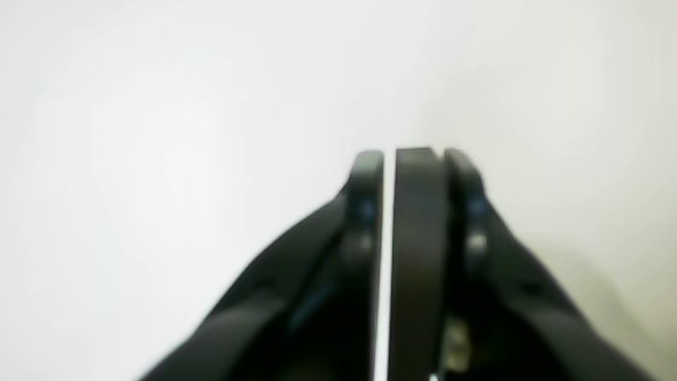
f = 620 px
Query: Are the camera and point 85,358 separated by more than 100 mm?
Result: Yes
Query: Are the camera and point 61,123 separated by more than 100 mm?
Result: Yes
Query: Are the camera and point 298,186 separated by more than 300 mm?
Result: No
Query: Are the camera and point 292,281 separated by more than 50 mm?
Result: Yes
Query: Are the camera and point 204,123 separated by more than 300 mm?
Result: No
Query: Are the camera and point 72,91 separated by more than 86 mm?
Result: Yes
